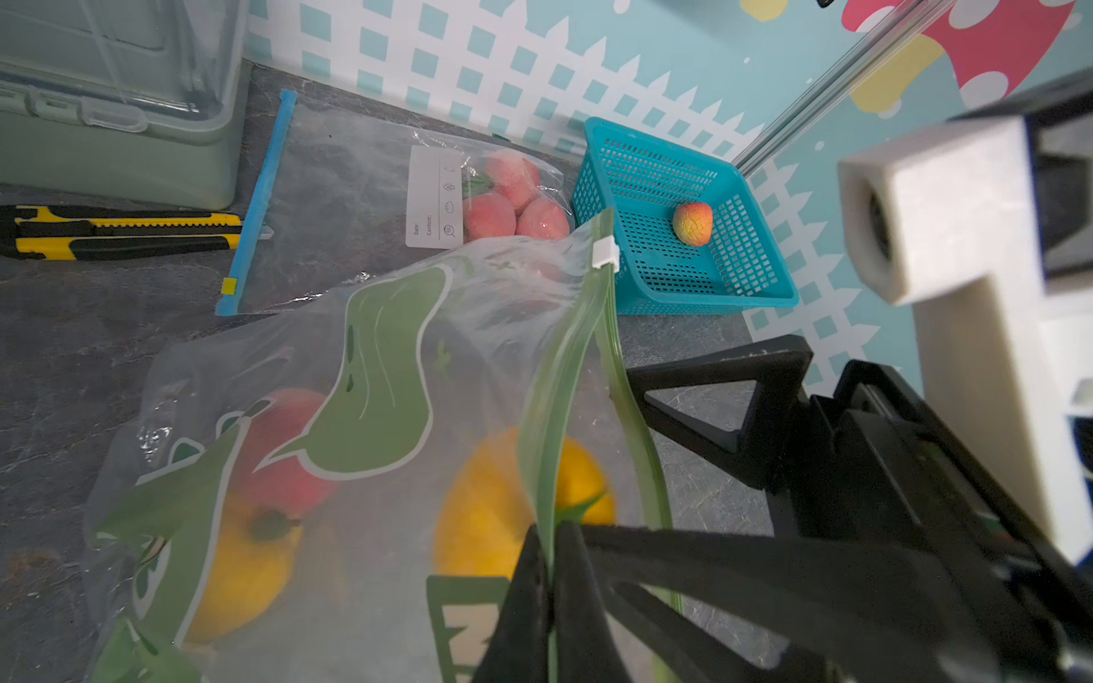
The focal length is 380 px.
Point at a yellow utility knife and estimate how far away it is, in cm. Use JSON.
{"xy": [118, 231], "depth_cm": 29.1}
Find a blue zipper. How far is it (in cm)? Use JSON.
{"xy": [261, 194], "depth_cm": 35.9}
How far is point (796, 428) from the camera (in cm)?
15.7
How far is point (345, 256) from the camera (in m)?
0.382
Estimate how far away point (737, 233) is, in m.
0.682
